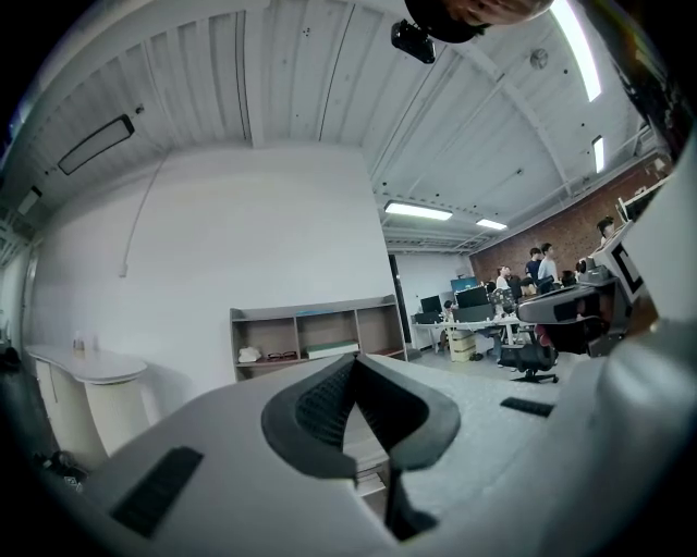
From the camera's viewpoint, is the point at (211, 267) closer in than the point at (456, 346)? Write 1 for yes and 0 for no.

1

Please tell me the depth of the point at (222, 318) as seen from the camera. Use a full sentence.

Relative to the camera, the point at (222, 318) sits at a depth of 0.74 m.

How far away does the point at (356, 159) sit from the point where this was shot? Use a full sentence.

From the viewpoint of this photo, the point at (356, 159) is 1.35 m away.

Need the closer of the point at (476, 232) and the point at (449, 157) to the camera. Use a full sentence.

Checking the point at (476, 232) against the point at (449, 157), the one with less depth is the point at (449, 157).

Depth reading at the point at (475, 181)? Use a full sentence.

The distance between the lens and the point at (475, 181) is 2.03 m.

